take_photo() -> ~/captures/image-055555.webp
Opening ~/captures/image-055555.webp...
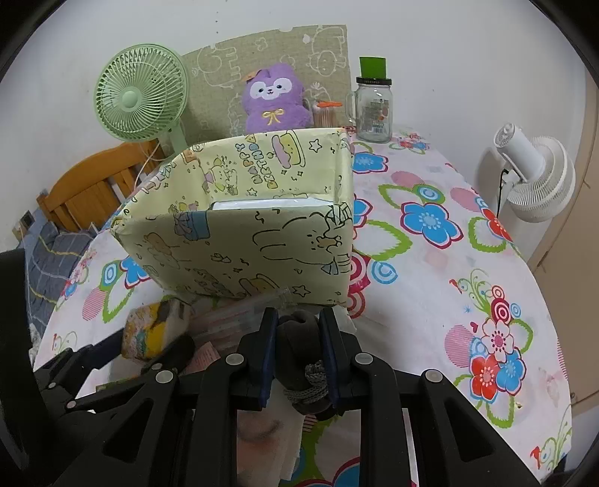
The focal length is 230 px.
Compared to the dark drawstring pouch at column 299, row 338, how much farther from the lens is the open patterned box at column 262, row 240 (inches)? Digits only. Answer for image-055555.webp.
1.2

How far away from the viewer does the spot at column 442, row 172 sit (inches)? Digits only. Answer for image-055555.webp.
12.4

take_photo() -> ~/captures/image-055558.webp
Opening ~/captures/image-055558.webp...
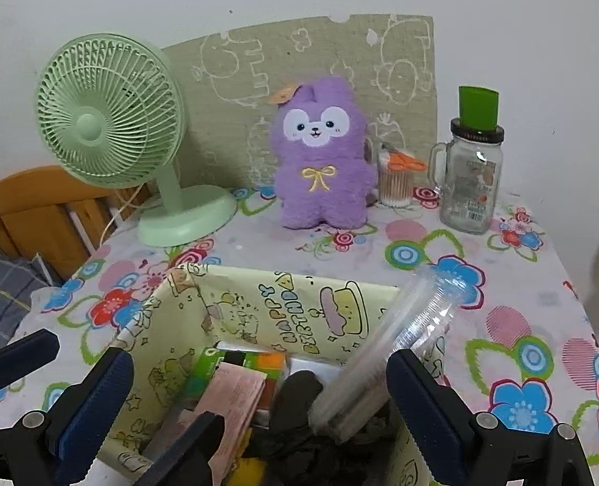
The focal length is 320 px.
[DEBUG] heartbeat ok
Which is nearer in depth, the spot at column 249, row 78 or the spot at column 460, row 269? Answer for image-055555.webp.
spot at column 460, row 269

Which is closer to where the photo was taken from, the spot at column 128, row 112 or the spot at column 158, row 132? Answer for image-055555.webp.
spot at column 128, row 112

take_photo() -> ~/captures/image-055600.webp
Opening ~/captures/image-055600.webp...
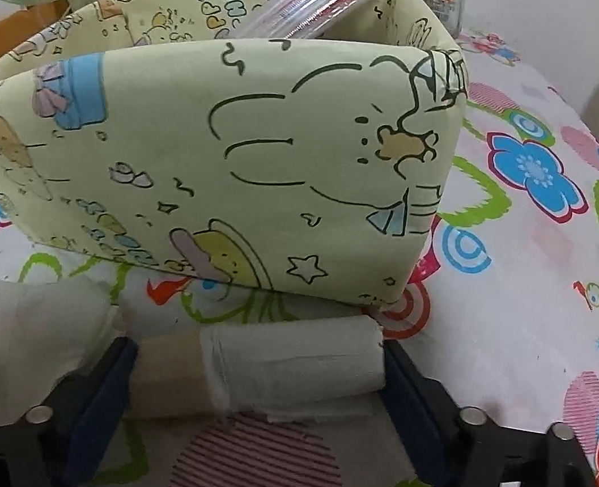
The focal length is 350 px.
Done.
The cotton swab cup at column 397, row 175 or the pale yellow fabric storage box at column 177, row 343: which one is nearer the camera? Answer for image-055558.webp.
pale yellow fabric storage box

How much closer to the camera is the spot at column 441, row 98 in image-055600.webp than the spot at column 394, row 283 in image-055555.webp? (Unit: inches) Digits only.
5.2

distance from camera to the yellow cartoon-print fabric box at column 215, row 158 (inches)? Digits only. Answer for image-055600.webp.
3.3

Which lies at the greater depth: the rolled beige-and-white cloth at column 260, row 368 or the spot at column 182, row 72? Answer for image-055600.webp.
rolled beige-and-white cloth at column 260, row 368

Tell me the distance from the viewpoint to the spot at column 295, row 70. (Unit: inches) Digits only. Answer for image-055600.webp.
2.4

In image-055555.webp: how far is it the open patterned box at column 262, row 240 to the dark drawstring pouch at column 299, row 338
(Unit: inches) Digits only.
2.3

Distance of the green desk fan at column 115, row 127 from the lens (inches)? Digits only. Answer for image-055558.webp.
12.0

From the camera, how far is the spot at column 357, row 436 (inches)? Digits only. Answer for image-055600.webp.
4.1

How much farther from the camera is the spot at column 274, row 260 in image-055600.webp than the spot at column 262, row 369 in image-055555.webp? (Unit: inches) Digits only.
1.8

